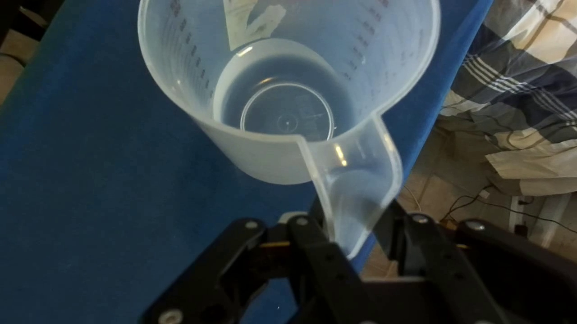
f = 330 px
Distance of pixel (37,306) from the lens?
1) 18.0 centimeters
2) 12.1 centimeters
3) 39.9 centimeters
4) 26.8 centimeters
4) 26.8 centimeters
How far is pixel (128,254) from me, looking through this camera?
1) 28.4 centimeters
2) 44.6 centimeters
1) 28.4 centimeters
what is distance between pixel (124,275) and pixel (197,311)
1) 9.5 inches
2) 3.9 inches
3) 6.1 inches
1) 9.5 inches
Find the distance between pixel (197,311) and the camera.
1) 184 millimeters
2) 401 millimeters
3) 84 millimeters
3) 84 millimeters
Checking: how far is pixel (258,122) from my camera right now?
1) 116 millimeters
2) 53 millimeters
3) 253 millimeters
3) 253 millimeters
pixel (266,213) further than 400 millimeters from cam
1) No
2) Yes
1) No
